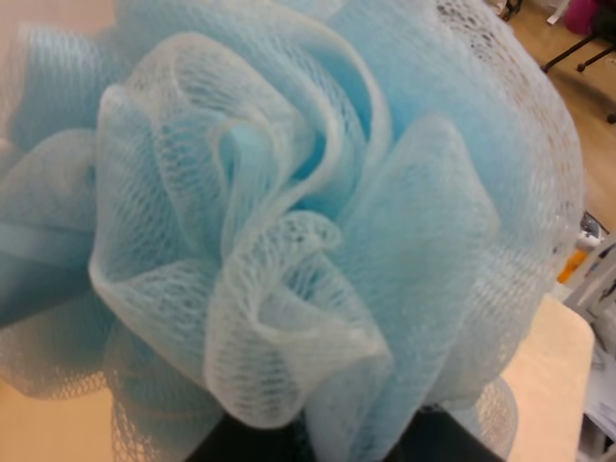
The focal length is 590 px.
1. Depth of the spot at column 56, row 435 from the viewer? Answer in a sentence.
In this image, the depth of the spot at column 56, row 435 is roughly 40.8 centimeters.
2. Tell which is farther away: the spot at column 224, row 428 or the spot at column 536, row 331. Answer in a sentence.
Of the pair the spot at column 224, row 428 and the spot at column 536, row 331, the one farther out is the spot at column 536, row 331.
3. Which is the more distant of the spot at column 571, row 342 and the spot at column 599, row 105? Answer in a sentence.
Of the spot at column 571, row 342 and the spot at column 599, row 105, the one sitting further away is the spot at column 599, row 105.
